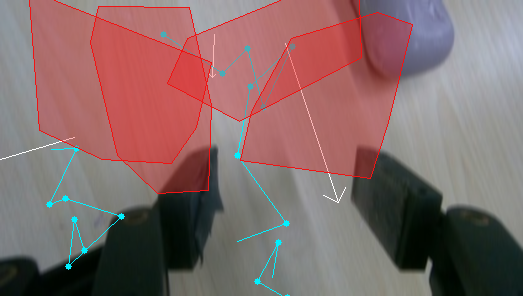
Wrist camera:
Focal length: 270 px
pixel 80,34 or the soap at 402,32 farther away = The soap at 402,32.
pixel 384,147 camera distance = 16.0 centimetres.
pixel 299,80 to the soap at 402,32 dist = 6.0 centimetres.
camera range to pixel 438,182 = 16.9 centimetres.
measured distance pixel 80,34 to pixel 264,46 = 8.6 centimetres.
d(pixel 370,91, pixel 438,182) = 7.3 centimetres.
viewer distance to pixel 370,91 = 16.1 centimetres.
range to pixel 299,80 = 14.8 centimetres.
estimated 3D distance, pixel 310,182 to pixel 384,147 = 5.3 centimetres.
